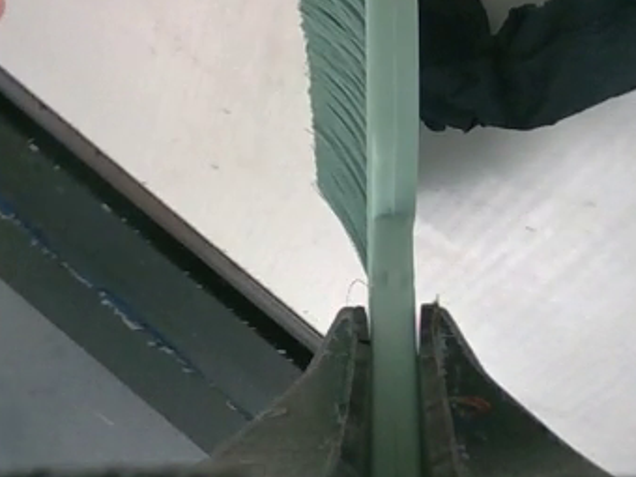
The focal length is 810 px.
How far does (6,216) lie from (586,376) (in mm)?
310

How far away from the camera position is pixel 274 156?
0.981ft

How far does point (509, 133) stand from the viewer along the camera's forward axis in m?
0.236

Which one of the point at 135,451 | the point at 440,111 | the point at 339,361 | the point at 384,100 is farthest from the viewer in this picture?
the point at 135,451

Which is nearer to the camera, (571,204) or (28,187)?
(571,204)

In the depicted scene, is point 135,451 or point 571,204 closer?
point 571,204

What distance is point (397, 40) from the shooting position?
5.12 inches

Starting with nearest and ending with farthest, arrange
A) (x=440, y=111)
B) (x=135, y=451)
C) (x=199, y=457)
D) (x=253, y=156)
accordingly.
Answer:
(x=440, y=111)
(x=253, y=156)
(x=199, y=457)
(x=135, y=451)

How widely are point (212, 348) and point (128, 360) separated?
2.92 inches

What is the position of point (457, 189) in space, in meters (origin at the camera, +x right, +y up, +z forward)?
(0.046, 0.016, 0.259)

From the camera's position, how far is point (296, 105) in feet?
0.913

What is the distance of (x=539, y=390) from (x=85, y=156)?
0.743 ft

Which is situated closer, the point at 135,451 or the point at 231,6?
the point at 231,6

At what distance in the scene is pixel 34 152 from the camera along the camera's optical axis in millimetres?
396

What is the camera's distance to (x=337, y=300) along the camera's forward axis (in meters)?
0.326

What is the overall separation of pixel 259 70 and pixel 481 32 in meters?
0.090

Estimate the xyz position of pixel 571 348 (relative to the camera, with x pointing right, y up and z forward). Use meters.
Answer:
(0.087, -0.038, 0.271)

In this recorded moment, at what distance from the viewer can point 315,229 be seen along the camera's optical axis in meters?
0.310

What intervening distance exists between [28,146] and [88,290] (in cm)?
8.3

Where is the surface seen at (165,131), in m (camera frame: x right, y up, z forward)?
(-0.059, 0.042, 0.327)

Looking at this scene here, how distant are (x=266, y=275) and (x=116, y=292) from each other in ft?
0.379

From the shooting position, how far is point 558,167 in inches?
9.17

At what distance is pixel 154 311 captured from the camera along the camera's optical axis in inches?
16.37
